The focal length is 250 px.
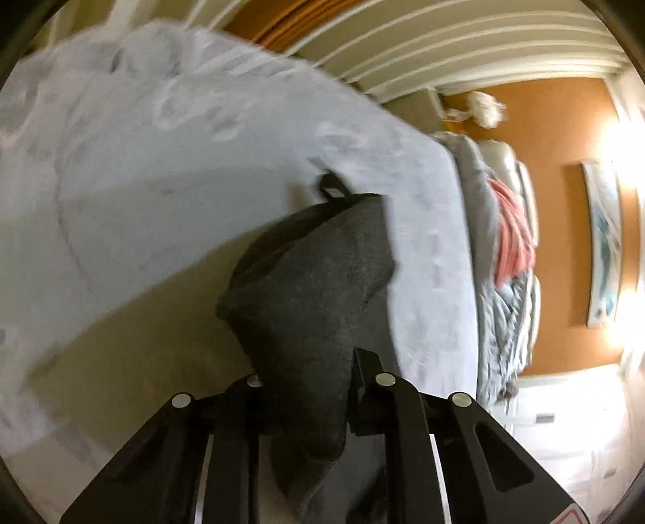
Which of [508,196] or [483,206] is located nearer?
[483,206]

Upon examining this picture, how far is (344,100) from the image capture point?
0.835 ft

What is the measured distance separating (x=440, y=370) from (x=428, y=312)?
16.3 centimetres

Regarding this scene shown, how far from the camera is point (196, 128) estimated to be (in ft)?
0.375

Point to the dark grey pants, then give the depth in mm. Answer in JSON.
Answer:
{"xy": [311, 282], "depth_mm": 90}

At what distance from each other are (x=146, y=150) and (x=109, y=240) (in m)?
0.049

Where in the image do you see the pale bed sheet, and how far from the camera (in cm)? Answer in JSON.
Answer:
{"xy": [161, 161], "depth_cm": 9.9}

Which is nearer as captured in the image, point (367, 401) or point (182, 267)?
point (367, 401)

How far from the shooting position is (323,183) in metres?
0.185

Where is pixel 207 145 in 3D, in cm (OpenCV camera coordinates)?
(-6.7, -7.2, 12.0)

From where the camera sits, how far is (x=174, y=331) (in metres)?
0.101

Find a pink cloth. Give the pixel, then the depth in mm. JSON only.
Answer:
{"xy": [512, 234], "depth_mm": 971}

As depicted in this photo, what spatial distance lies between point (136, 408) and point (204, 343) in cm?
5.2

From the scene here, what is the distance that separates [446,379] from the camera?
0.474 meters

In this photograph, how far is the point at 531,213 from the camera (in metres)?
1.243

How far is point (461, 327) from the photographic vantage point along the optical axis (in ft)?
2.067

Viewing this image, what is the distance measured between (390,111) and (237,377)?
182.1 centimetres

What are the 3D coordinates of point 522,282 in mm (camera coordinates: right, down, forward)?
(1217, 73, 1173)

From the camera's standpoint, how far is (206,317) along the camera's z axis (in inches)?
4.53

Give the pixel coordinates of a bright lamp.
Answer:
(629,161)

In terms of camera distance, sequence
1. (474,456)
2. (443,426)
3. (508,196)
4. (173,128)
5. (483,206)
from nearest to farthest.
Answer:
(474,456), (443,426), (173,128), (483,206), (508,196)
